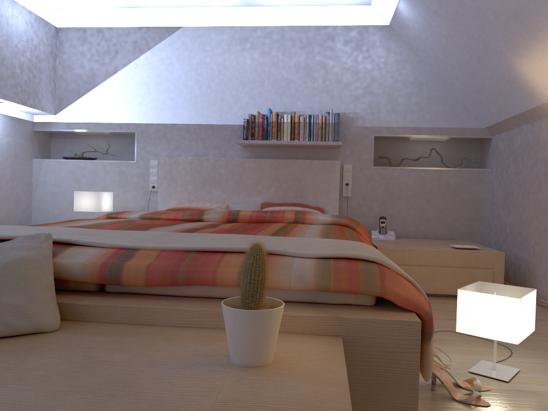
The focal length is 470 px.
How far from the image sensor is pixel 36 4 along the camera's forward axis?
13.7 feet

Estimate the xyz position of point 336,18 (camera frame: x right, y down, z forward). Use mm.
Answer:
(563, -1675, 4249)

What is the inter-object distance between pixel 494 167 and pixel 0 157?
425 centimetres

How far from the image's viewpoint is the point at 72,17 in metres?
4.50

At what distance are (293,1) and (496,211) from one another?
2511mm

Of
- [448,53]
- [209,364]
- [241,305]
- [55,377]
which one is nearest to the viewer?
[55,377]

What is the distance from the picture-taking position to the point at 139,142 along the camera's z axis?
4458mm

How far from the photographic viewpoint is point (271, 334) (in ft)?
3.42

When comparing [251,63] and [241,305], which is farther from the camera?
[251,63]

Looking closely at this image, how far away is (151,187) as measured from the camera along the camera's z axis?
4.43m

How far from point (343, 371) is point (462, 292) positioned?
1.00m

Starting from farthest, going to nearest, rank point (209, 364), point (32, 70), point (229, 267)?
point (32, 70)
point (229, 267)
point (209, 364)

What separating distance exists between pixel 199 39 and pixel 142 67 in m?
0.60

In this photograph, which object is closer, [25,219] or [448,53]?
[448,53]

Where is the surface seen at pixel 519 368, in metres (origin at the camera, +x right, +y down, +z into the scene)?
(0.99, 0.66, 1.91)

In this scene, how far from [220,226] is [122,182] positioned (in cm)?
208

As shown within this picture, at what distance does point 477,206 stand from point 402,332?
325 cm

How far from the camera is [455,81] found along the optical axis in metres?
3.92

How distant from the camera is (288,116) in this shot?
4.13 m

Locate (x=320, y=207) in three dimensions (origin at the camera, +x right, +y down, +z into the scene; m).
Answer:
(0.41, 0.02, 4.17)

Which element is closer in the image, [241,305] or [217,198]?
[241,305]

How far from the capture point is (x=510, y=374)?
1.85 metres

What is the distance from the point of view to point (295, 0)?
13.6ft
